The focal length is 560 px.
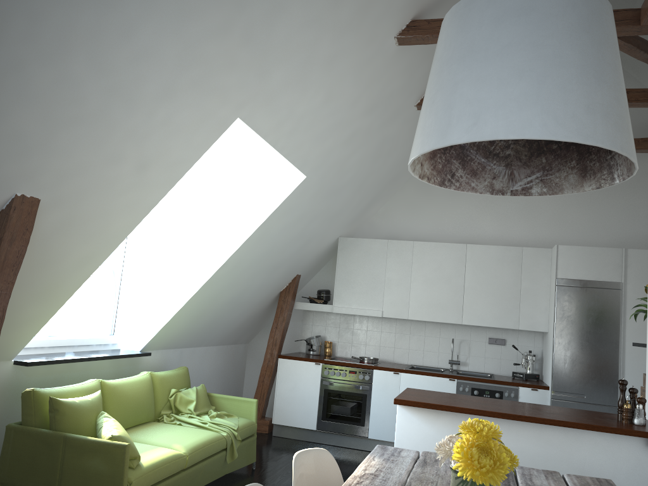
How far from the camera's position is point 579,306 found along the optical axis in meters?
5.67

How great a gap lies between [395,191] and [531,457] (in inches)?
161

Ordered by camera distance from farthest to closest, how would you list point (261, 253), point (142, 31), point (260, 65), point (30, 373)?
point (261, 253) > point (30, 373) > point (260, 65) > point (142, 31)

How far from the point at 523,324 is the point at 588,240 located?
1.33 metres

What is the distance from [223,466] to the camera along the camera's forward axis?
14.7 ft

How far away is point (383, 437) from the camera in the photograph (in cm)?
602

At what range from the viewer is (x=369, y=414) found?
609 cm

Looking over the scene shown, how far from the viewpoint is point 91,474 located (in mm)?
3192

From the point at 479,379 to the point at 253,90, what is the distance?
13.0ft

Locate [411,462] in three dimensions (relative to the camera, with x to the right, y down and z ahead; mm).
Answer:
(413, 1037, 2645)

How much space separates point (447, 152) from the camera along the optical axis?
2.11m

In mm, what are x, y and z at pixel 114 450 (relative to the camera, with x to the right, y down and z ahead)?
(-1184, 1177, 3176)

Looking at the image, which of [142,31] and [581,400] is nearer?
[142,31]

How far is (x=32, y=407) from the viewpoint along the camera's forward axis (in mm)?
3406

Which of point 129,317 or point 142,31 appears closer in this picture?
point 142,31

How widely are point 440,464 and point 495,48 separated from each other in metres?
1.28

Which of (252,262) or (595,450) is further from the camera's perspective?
(252,262)

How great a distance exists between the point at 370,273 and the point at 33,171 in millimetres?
4474

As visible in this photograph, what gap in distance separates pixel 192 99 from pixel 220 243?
82.0 inches

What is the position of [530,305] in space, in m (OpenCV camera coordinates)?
(2.24, 0.68, 6.08)

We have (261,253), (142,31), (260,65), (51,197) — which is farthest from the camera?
(261,253)

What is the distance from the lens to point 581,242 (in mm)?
6467

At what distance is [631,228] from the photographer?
6351 millimetres
